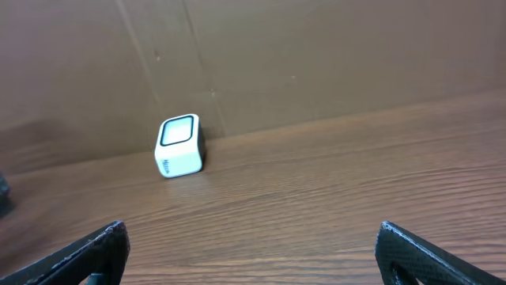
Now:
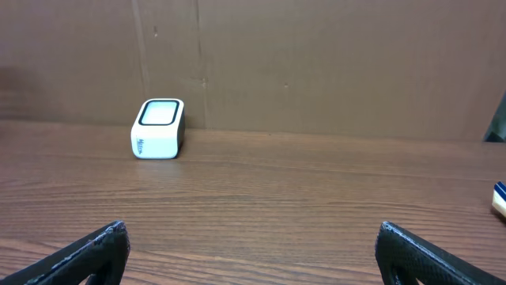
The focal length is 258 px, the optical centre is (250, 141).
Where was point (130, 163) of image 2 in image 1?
[161, 184]
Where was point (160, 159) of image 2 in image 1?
[187, 175]
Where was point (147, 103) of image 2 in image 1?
[164, 124]
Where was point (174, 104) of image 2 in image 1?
[189, 119]
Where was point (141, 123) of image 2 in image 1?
[162, 144]
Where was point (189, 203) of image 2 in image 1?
[221, 211]
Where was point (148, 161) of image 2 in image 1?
[176, 179]
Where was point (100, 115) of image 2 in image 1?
[125, 145]
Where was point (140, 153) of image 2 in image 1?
[167, 173]
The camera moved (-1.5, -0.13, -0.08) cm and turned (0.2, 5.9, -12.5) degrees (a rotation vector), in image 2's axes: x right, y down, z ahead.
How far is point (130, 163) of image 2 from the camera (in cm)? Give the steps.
In image 1: (161, 184)
Lens distortion: small
Corrected for the turn = (161, 184) rotated by (-0.2, -5.9, 12.5) degrees = (122, 163)
Parallax in x = 122 - 130 = -8 px, too small to triangulate
Depth ~ 49.3 cm
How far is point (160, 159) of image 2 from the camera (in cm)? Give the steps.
In image 1: (187, 175)
Lens distortion: small
Corrected for the turn = (187, 175) rotated by (-0.2, -5.9, 12.5) degrees = (152, 159)
Parallax in x = 152 - 160 = -8 px, too small to triangulate
Depth ~ 51.0 cm
